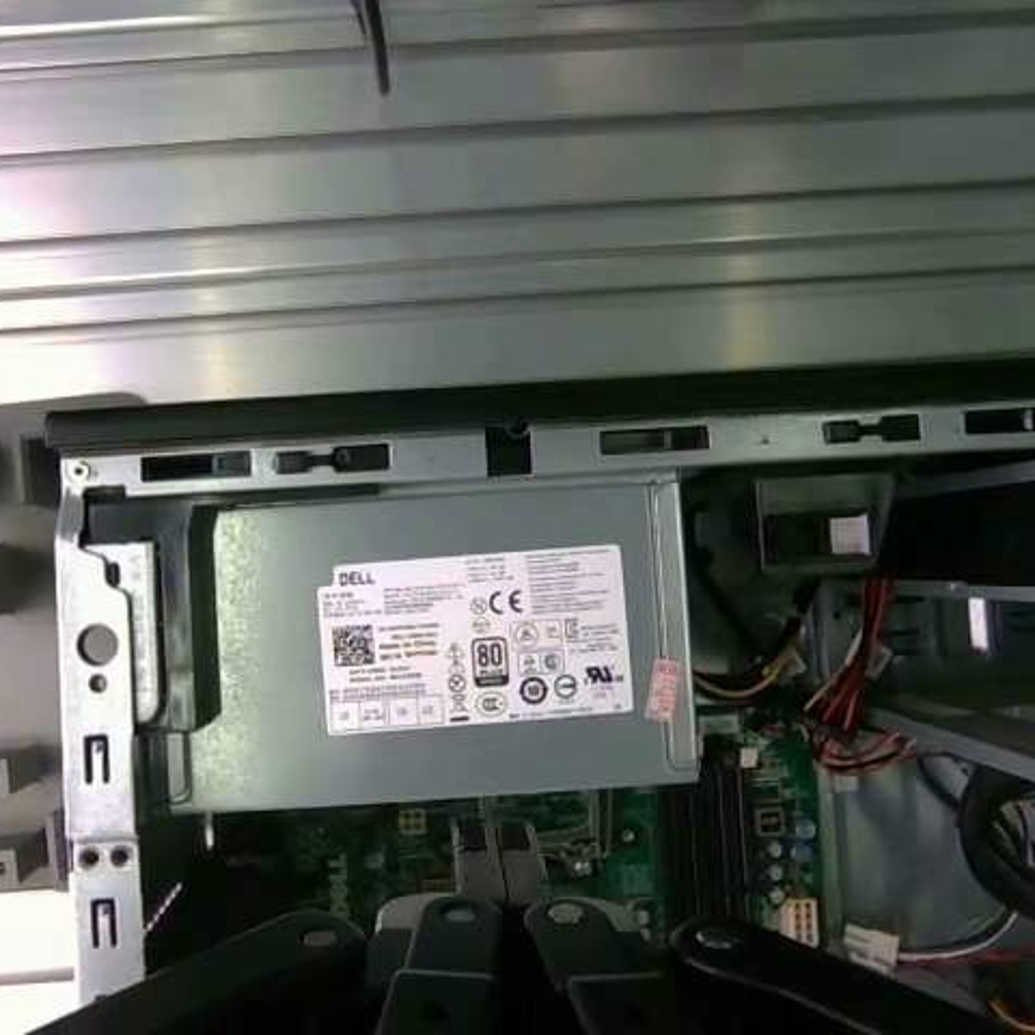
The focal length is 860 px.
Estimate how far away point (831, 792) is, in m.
0.360
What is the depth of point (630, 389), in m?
0.210
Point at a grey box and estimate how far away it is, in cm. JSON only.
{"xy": [268, 753], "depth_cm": 21.4}
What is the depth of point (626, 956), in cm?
9.9
